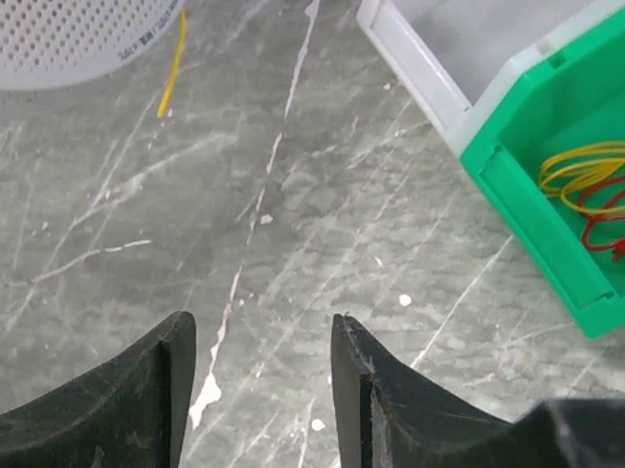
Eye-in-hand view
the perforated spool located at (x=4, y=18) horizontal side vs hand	Left.
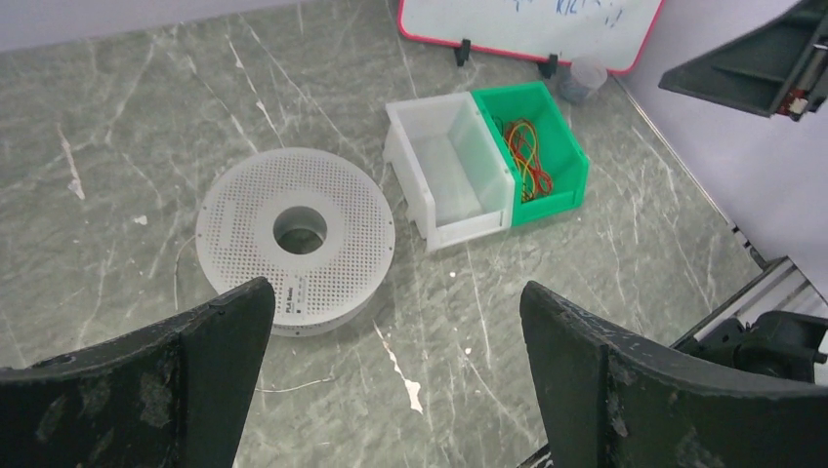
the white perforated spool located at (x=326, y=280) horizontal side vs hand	Left.
